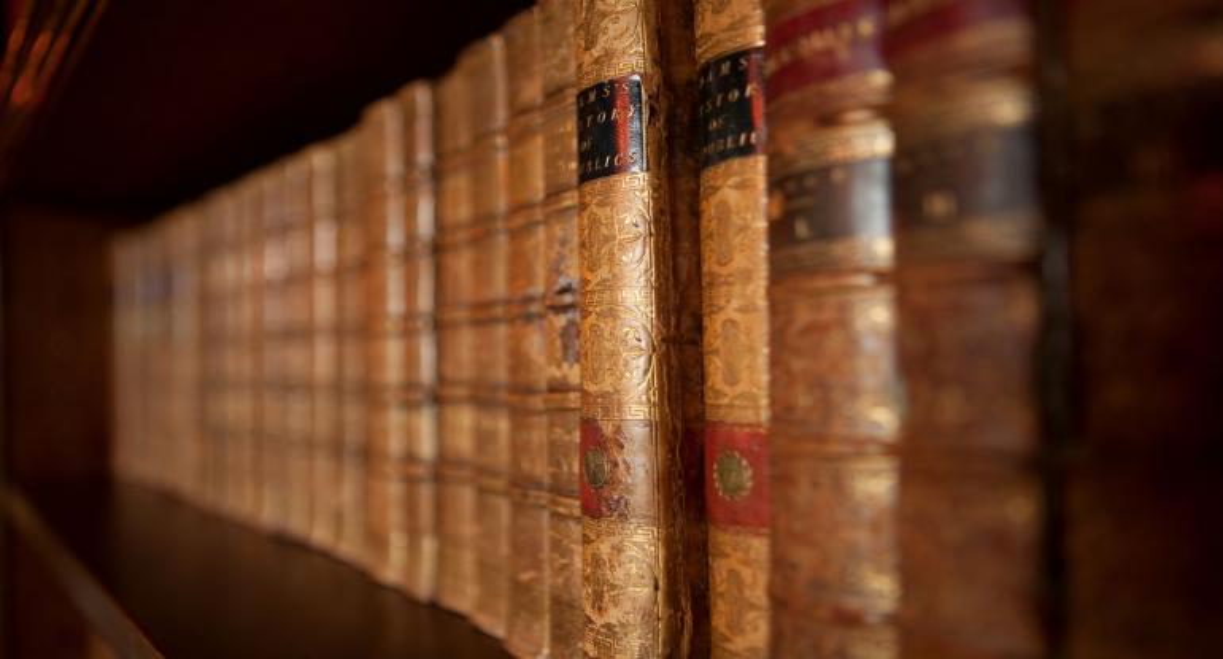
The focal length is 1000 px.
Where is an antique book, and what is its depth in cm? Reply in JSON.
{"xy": [489, 329], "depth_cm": 36.3}
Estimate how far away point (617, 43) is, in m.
0.291
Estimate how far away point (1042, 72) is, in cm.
20.6
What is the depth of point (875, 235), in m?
0.229
